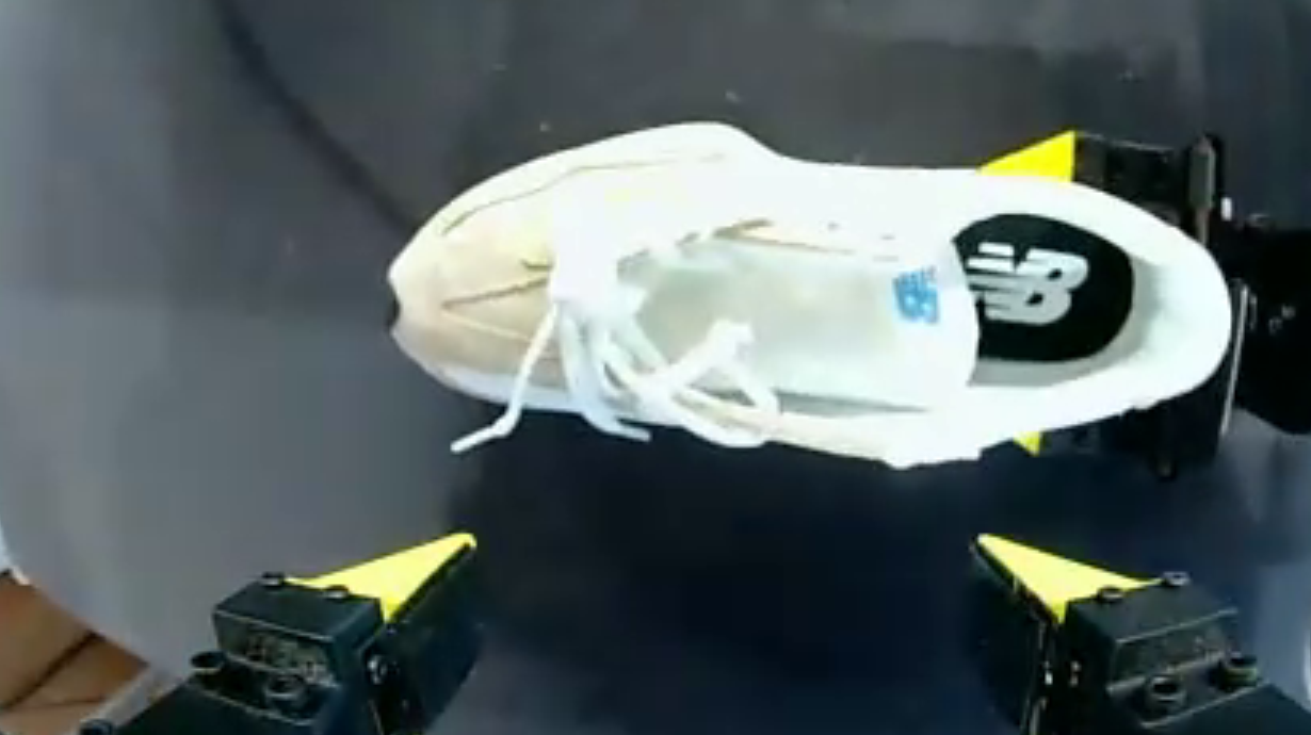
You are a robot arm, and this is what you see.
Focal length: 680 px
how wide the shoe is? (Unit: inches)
roughly 3.0 in
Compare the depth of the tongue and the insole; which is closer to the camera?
the tongue
